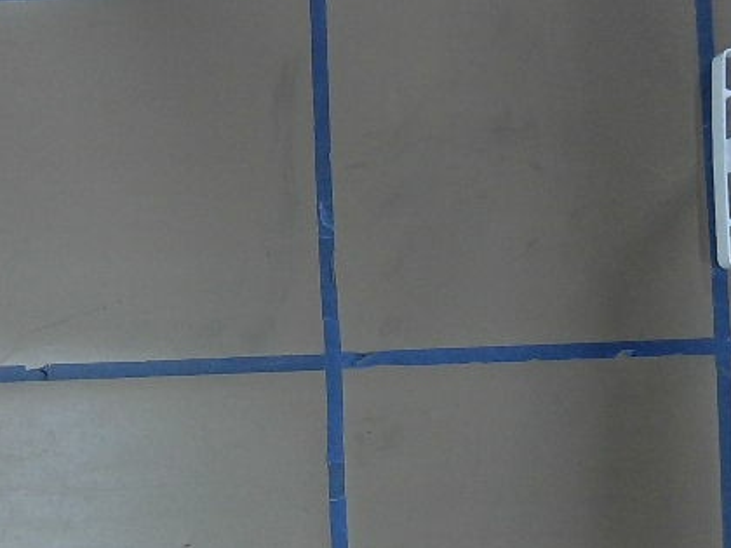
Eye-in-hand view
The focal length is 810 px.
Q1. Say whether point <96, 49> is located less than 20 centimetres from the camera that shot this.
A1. Nope

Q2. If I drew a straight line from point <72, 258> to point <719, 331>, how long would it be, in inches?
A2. 15.7 inches

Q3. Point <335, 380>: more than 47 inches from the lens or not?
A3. Nope

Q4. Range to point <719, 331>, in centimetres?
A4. 51.1 centimetres

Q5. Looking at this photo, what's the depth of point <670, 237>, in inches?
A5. 20.2 inches

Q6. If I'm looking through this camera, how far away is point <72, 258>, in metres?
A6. 0.489 metres

